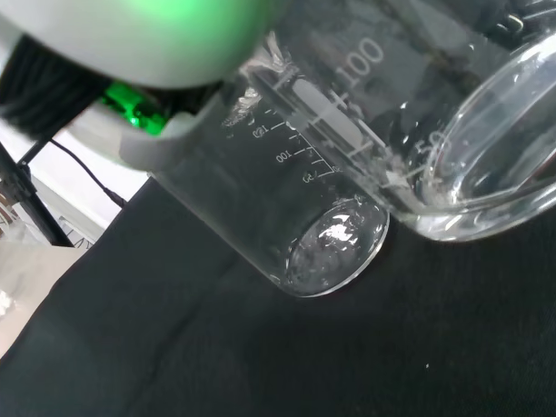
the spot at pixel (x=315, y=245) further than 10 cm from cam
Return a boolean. True
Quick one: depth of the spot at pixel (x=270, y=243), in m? 0.250 m.
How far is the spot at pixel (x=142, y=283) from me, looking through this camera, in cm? 36.3 cm.
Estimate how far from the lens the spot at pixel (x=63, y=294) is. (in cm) 44.8 cm.
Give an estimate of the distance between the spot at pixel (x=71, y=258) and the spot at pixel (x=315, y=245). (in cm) 34.1 cm.
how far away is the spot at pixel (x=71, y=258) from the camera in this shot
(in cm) 52.1 cm.
